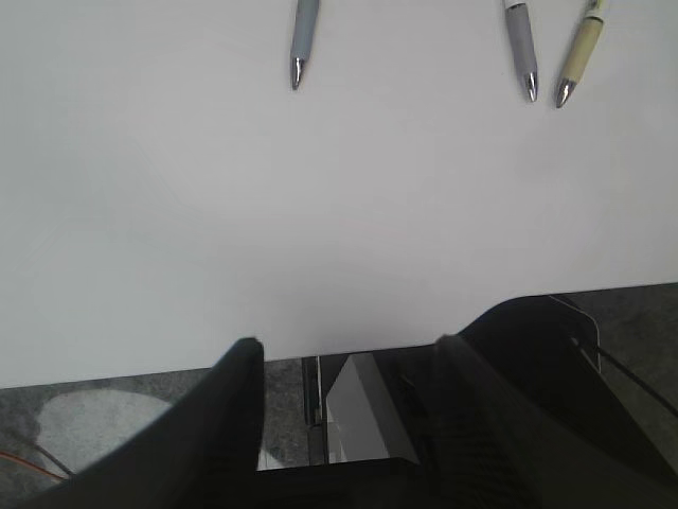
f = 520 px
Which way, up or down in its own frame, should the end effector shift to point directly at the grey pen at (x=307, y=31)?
Up.
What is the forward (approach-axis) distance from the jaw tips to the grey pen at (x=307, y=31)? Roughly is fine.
22 cm.
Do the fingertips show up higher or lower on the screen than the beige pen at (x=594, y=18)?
Lower.
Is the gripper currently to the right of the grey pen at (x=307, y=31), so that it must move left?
Yes.
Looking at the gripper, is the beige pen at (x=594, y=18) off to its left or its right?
Right.
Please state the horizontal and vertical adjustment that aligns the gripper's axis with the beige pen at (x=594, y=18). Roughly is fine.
Right 15 cm, up 8 cm.
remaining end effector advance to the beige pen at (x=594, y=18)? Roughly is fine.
24 cm.
